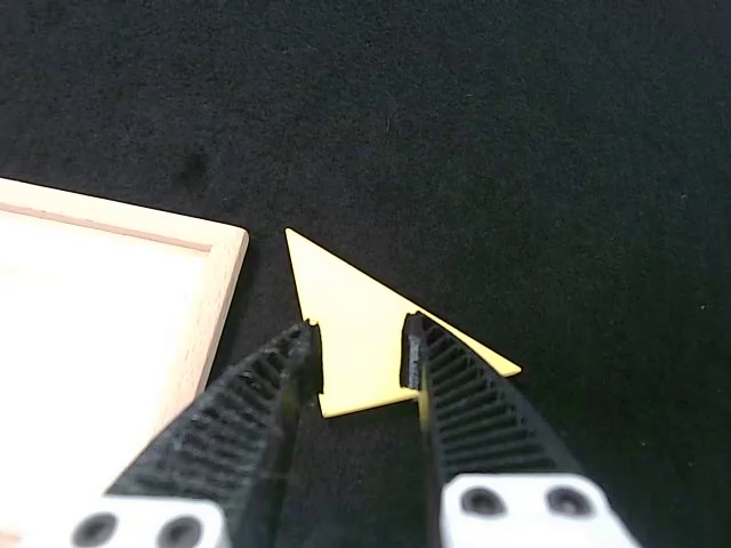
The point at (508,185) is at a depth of 212 mm.
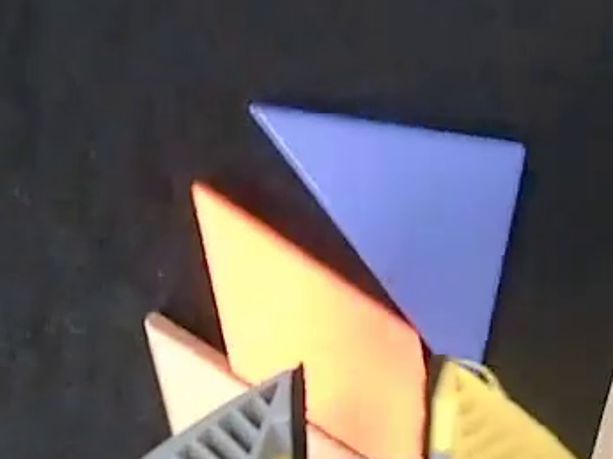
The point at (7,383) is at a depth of 154 mm.
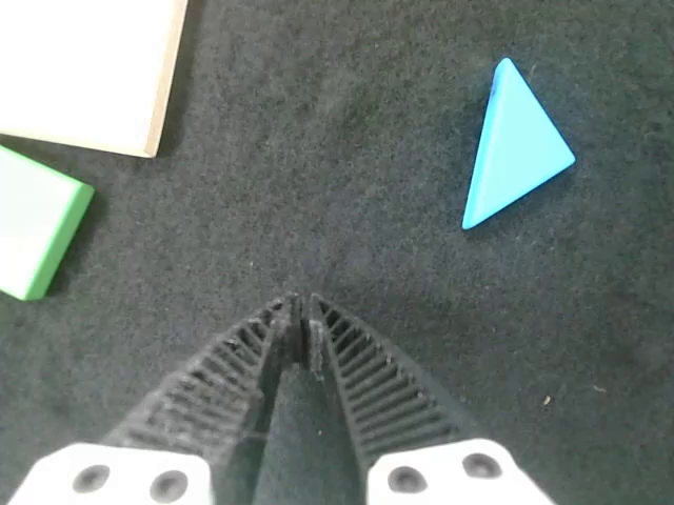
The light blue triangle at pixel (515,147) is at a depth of 137 mm.
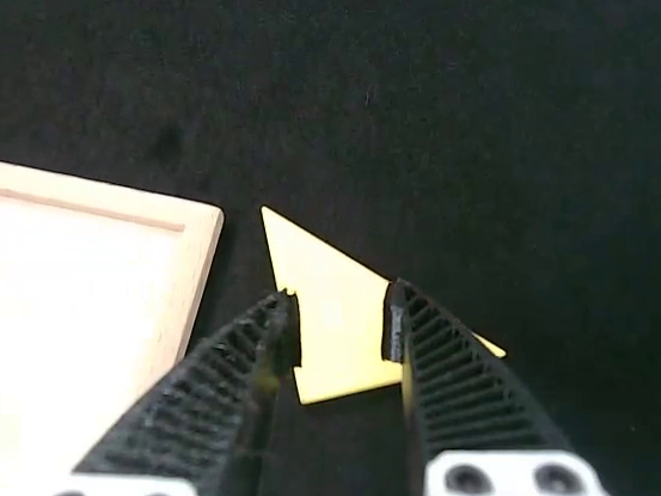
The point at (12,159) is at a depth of 203 mm.
